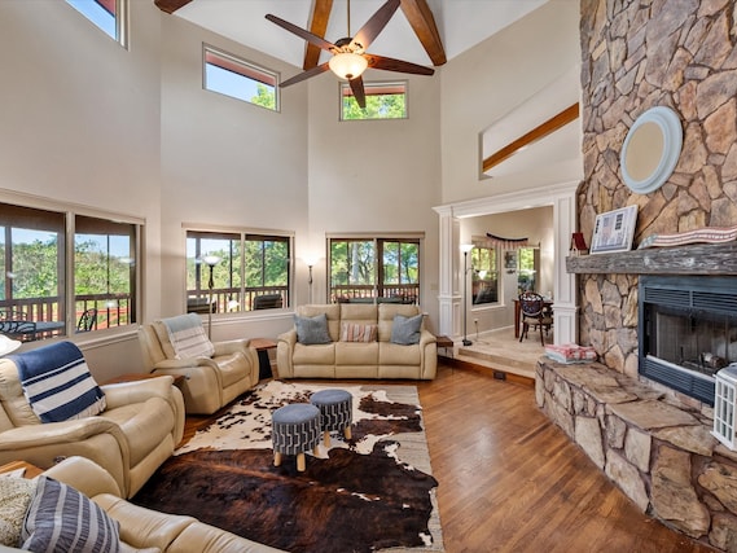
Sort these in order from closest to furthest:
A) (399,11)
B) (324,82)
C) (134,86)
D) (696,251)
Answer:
(696,251), (134,86), (399,11), (324,82)

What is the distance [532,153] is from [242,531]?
7088mm

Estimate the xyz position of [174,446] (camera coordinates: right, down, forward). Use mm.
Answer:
(-1539, 1345, 2686)

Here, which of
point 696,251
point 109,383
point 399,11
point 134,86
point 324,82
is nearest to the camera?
point 696,251

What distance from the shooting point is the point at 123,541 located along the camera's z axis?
1.33 meters

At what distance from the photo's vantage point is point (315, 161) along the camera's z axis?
6.09 meters

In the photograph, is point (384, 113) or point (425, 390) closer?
point (425, 390)

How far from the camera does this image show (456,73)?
18.0 feet

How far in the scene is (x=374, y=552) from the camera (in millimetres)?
1774

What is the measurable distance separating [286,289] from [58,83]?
380 cm

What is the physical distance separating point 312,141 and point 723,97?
5.23m

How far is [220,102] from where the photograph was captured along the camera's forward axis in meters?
5.23

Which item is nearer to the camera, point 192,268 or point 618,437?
point 618,437

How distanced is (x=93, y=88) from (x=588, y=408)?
5617mm

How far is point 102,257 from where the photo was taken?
3916 mm

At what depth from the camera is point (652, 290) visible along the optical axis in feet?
9.48

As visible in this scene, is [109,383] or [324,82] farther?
[324,82]

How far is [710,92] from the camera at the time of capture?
241cm

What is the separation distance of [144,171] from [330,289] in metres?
3.29

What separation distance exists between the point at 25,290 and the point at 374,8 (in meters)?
5.52

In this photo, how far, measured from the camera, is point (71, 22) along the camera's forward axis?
3319 millimetres

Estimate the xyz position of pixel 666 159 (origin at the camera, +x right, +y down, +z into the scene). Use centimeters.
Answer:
(239, -93, 273)

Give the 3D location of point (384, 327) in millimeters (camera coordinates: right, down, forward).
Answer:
(227, 739, 4957)
